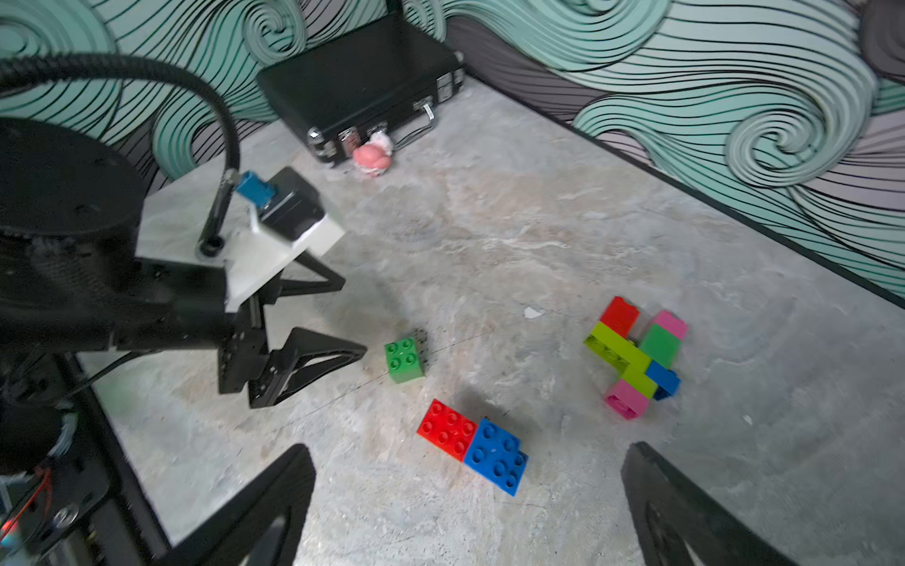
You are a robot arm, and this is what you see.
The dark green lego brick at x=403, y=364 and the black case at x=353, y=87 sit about 0.429 metres from each other.
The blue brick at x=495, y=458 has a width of 0.046 metres.
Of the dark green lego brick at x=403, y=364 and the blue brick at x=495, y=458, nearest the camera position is the blue brick.
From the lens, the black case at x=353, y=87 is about 0.516 metres away.
